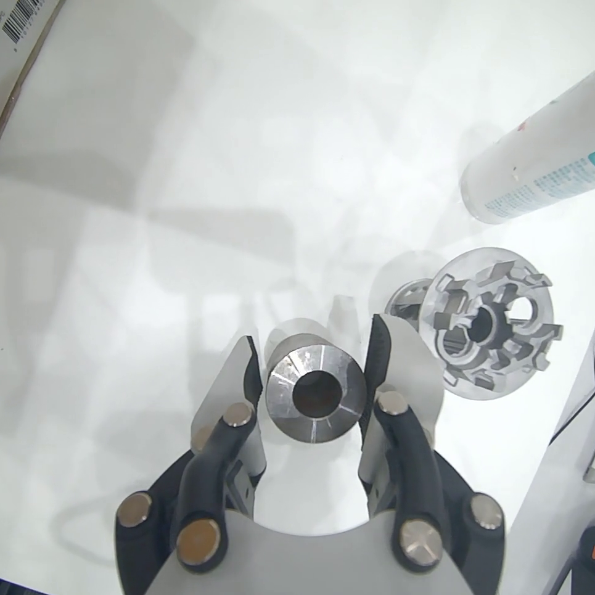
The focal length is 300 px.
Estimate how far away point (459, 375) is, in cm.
10.9
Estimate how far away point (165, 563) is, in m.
0.06
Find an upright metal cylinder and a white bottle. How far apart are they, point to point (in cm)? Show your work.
Upright metal cylinder: at (314, 394), depth: about 10.0 cm
White bottle: at (580, 159), depth: about 9.5 cm
Offset in the image plane: about 12.5 cm
Depth offset = 10.0 - 9.5 = 0.5 cm
Total distance = sqrt(offset in the image plane^2 + depth offset^2) = sqrt(12.5^2 + 0.5^2) = 12.5 cm
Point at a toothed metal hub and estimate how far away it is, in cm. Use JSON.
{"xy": [486, 334], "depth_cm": 11.3}
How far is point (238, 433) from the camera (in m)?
0.08
